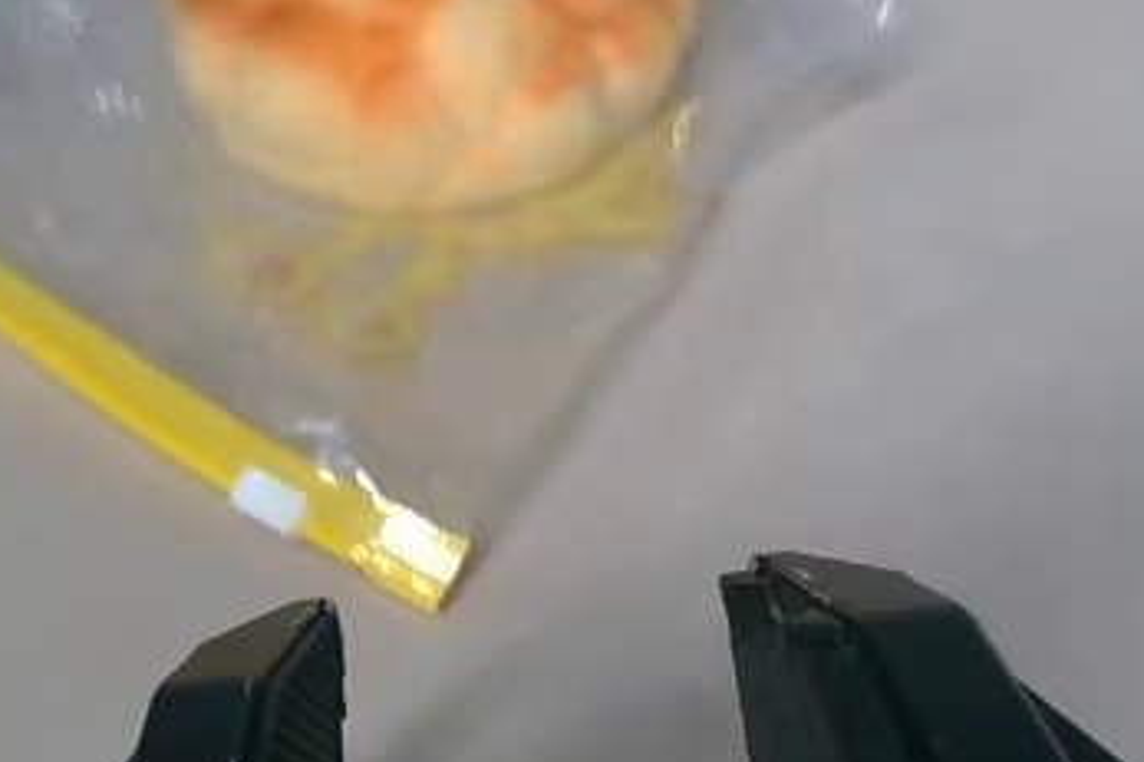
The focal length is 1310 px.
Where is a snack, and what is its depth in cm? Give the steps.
Pixel: (433, 4)
Endpoints: (169, 8), (693, 8)
Size in the image = 693 - 169 = 524 px
Physical size ≈ 9.7 cm
Distance = focal length * physical size / size in the image = 1310 * 9.7 / 524 = 24.2 cm
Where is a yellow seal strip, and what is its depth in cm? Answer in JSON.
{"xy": [390, 542], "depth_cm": 18.3}
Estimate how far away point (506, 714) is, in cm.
16.3
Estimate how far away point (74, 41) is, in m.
0.247
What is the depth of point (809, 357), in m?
0.199
